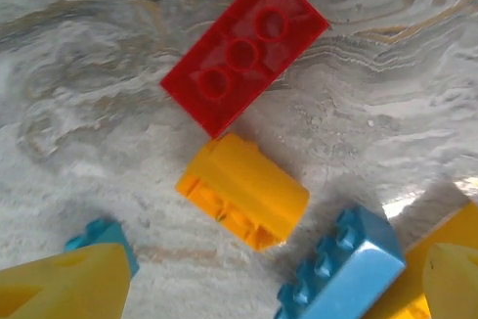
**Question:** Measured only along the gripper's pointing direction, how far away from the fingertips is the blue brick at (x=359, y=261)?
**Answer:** The approach-axis offset between the TCP and the blue brick at (x=359, y=261) is 4.3 centimetres.

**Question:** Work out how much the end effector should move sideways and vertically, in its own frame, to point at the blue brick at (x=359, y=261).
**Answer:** In the gripper frame, pointing the fingers straight at the blue brick at (x=359, y=261) calls for a shift of 3.3 centimetres to the right and 4.3 centimetres down.

